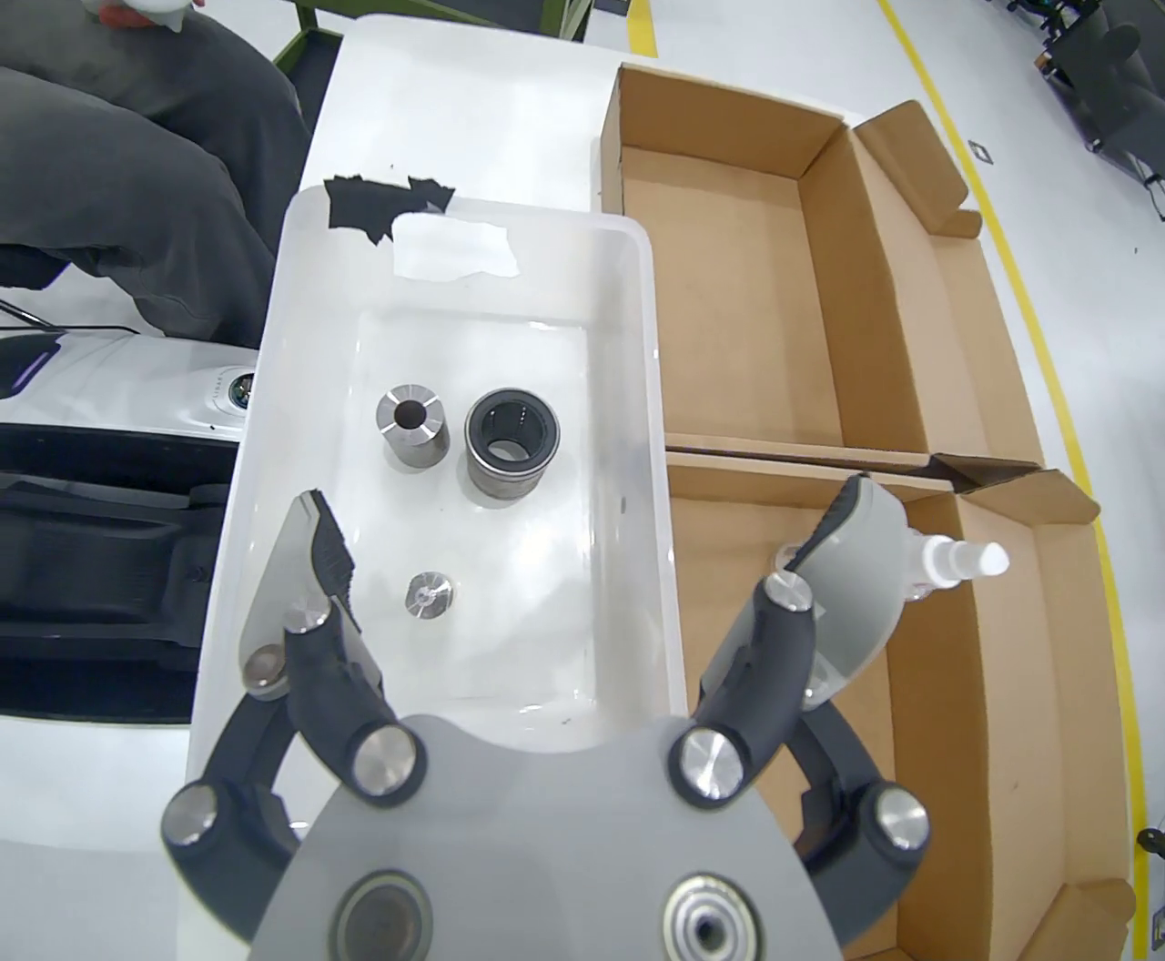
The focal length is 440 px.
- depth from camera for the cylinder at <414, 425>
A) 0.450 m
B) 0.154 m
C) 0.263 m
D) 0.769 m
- C)
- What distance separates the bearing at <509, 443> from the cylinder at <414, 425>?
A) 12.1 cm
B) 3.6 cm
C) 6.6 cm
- C)
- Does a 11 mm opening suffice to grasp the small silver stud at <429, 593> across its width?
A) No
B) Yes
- A)
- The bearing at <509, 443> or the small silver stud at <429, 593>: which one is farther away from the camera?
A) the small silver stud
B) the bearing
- B)
